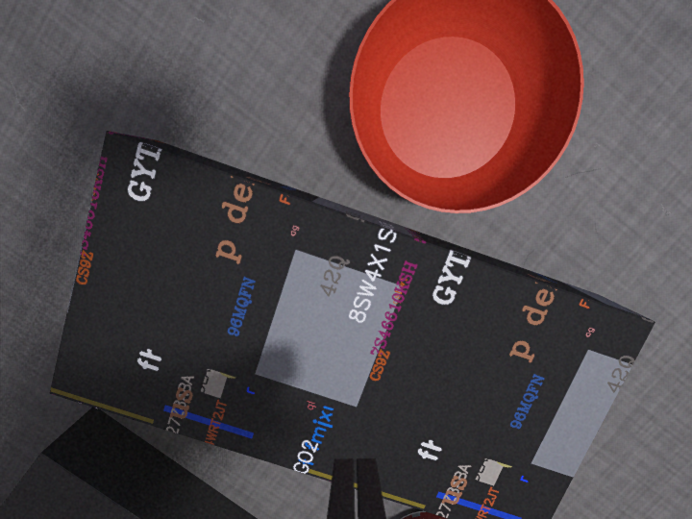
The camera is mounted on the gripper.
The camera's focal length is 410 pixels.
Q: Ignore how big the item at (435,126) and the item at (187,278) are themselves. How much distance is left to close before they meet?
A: 0.013 m
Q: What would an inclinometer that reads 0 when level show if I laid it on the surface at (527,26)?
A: 68 degrees
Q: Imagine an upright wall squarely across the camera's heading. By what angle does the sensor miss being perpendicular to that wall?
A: 11 degrees
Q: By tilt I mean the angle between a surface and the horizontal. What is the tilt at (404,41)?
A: 51 degrees
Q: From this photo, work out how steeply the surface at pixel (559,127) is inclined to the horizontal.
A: 80 degrees
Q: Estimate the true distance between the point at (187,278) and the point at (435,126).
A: 0.136 m
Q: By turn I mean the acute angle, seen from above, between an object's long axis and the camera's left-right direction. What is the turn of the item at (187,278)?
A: 19 degrees
